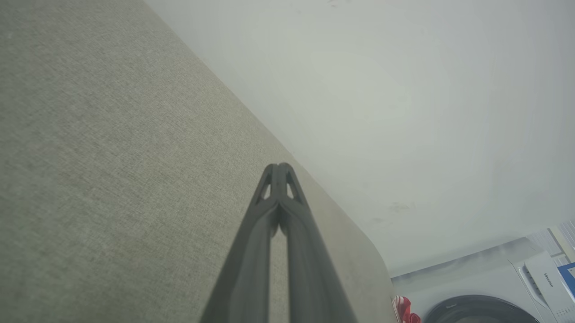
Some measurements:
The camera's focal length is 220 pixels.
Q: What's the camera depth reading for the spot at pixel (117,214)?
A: 153 millimetres
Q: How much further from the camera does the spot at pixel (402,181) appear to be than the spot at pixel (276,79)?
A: 185 millimetres
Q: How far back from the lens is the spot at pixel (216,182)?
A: 242 millimetres
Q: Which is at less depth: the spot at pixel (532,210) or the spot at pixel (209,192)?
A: The spot at pixel (209,192)
